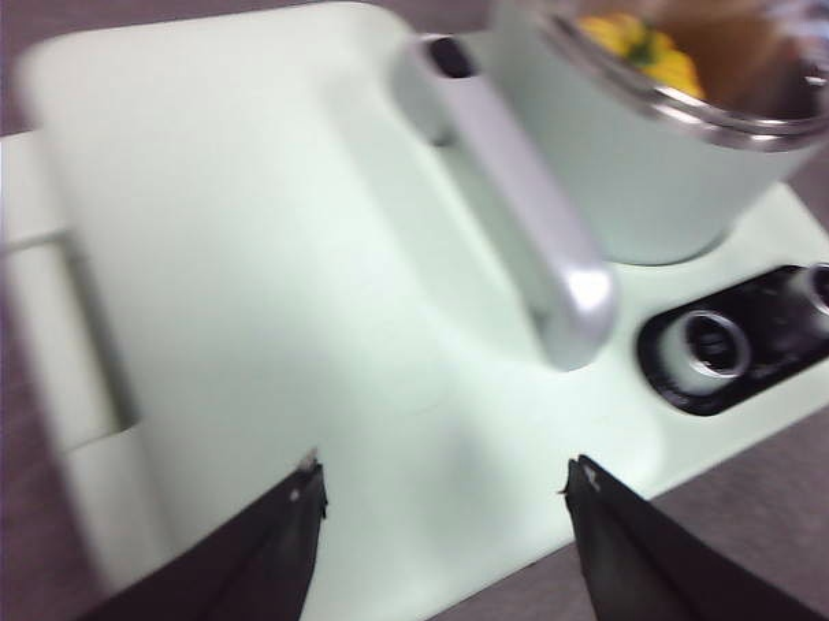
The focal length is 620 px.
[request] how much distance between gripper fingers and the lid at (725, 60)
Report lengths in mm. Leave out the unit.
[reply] 264
